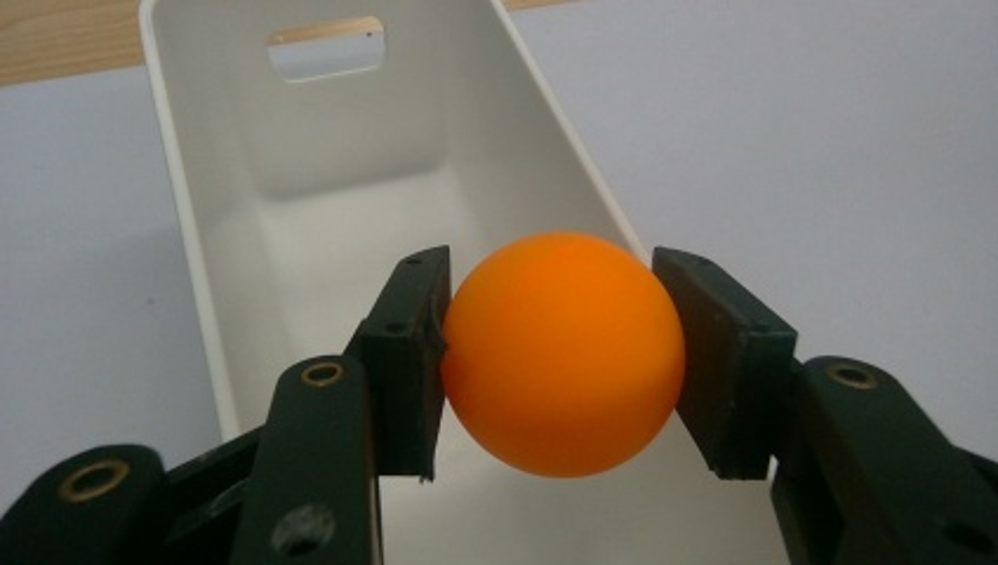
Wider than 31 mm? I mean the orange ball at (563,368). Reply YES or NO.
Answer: YES.
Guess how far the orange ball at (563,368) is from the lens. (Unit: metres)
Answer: Roughly 0.081 m.
